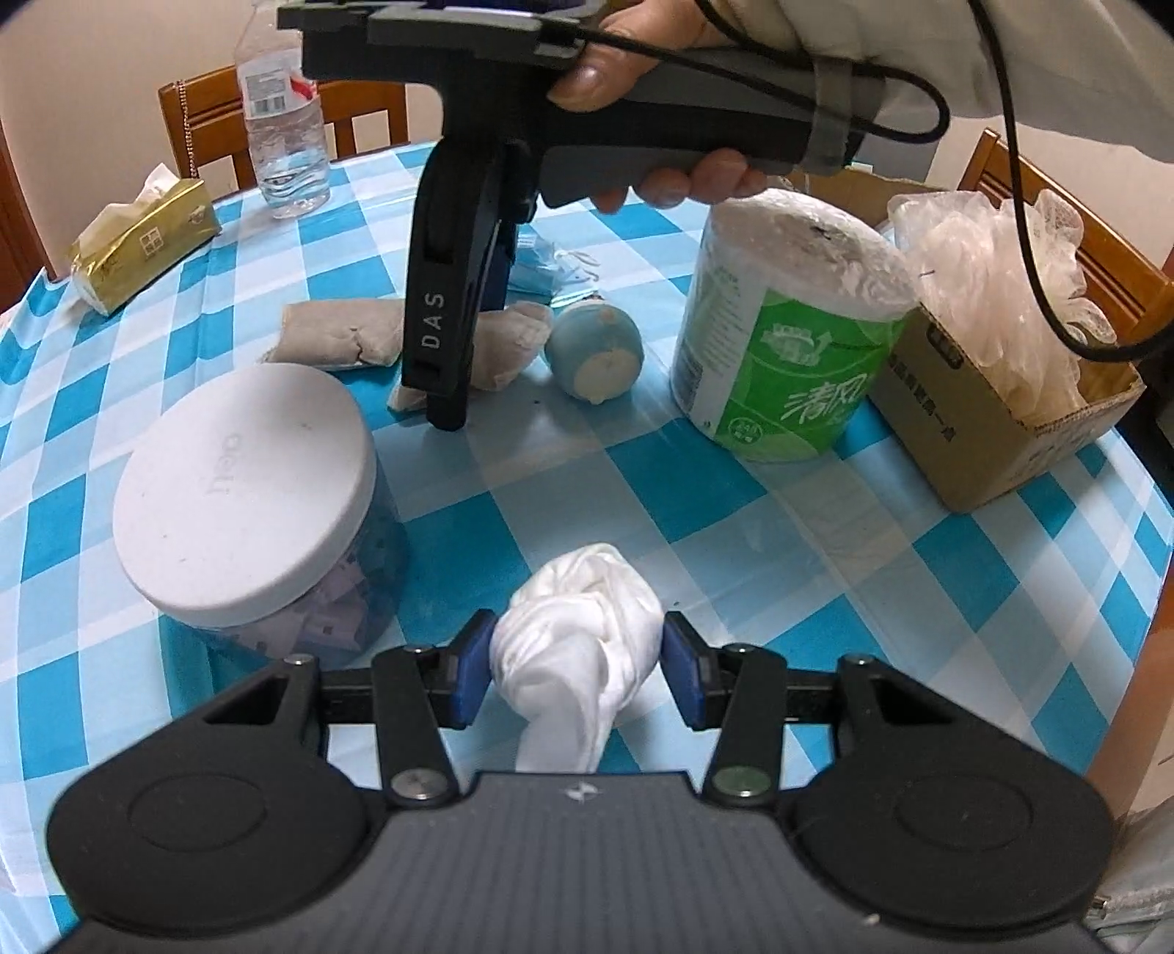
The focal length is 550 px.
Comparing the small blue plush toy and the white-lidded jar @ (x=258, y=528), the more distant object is the small blue plush toy.
